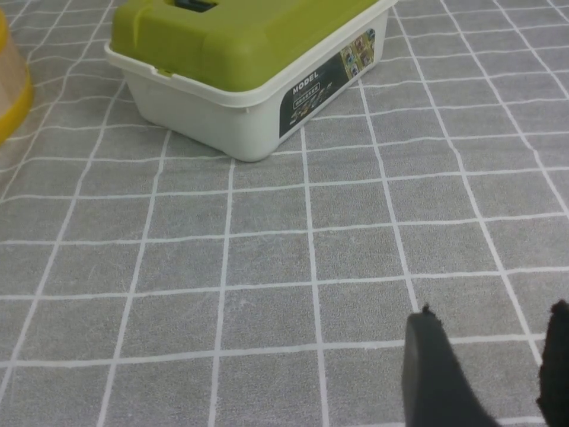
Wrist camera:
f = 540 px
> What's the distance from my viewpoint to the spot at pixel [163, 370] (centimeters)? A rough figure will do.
The camera is 26 cm from the spot at pixel [163, 370].
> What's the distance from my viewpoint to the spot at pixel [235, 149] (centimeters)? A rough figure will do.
The camera is 36 cm from the spot at pixel [235, 149].
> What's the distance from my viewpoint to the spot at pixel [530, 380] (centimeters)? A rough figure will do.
The camera is 24 cm from the spot at pixel [530, 380].
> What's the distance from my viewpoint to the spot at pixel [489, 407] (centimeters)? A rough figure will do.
The camera is 23 cm from the spot at pixel [489, 407].
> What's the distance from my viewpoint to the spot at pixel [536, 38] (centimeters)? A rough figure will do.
The camera is 46 cm from the spot at pixel [536, 38].
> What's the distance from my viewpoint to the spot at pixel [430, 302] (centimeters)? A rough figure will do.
The camera is 27 cm from the spot at pixel [430, 302].
